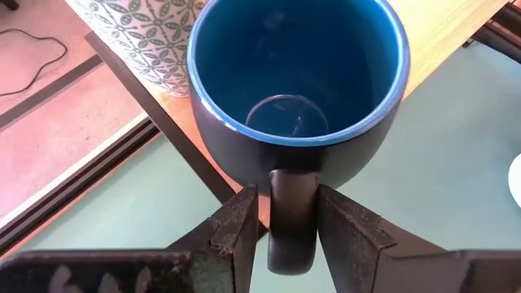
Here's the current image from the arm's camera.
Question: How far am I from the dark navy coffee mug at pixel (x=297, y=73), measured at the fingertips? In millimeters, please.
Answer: 73 millimeters

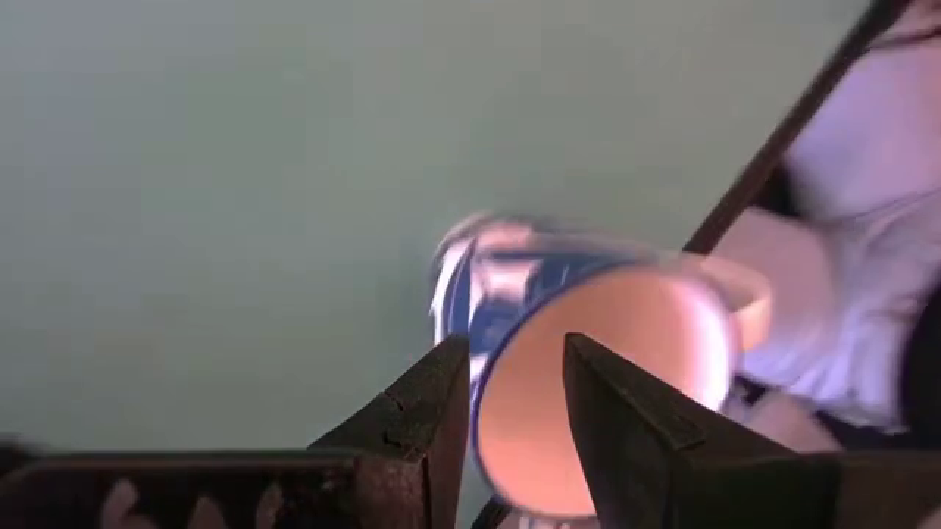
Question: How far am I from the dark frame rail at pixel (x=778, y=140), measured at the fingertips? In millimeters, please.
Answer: 248 millimeters

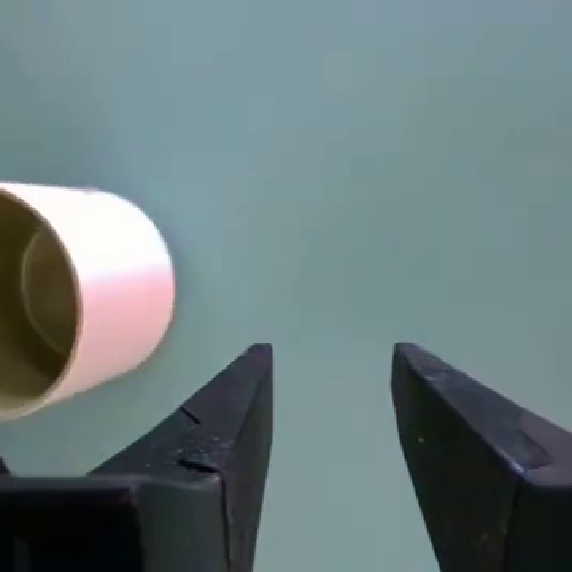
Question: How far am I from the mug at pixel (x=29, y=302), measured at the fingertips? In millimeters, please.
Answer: 240 millimeters

